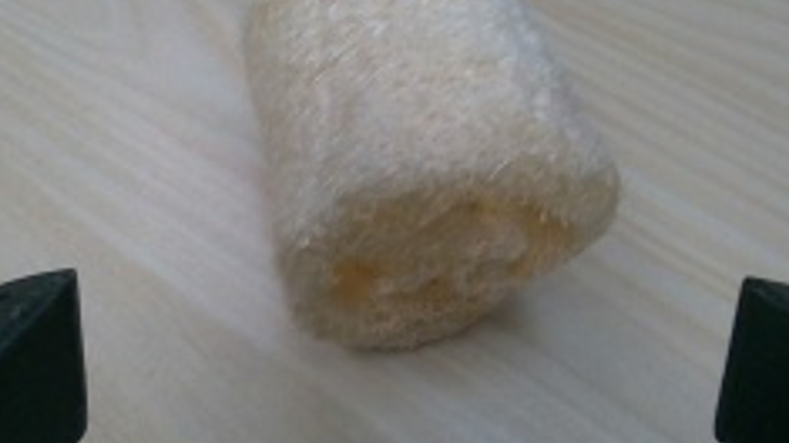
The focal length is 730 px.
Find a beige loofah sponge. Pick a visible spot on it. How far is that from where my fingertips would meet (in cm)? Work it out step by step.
Where the fingertips would meet: at (385, 290), depth ≈ 11.2 cm
Beige loofah sponge: at (444, 182), depth ≈ 11.2 cm
Forward = object depth - fingertip depth = 11.2 - 11.2 = 0.0 cm
Right of the fingertips ≈ 0.9 cm
Down from the fingertips ≈ -1.7 cm
Distance = √(forward² + right² + down²) = √(0.0² + 0.9² + (-1.7)²) = 1.9 cm
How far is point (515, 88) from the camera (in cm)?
11.9
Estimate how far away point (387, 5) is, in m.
0.129
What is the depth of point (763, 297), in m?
0.082
